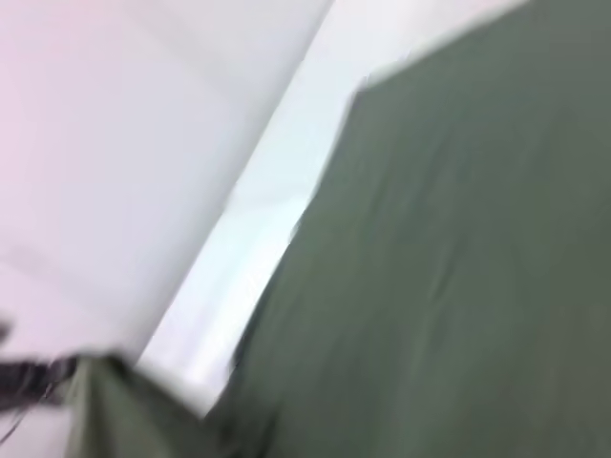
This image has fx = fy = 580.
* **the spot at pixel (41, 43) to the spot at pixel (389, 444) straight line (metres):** 0.690
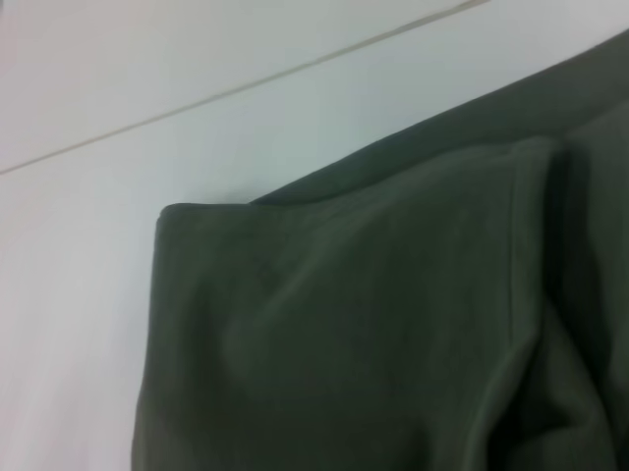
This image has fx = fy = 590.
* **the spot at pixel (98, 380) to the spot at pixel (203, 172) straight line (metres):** 0.146
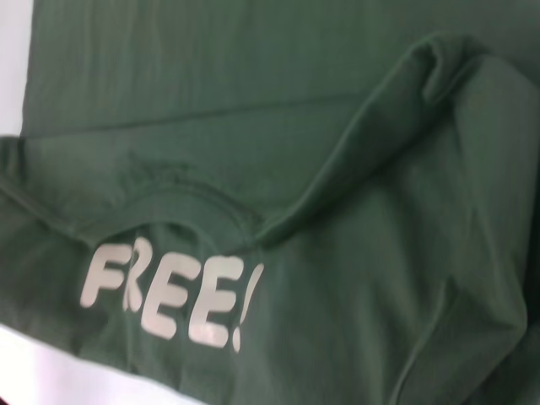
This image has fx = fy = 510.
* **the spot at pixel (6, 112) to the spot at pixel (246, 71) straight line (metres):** 0.357
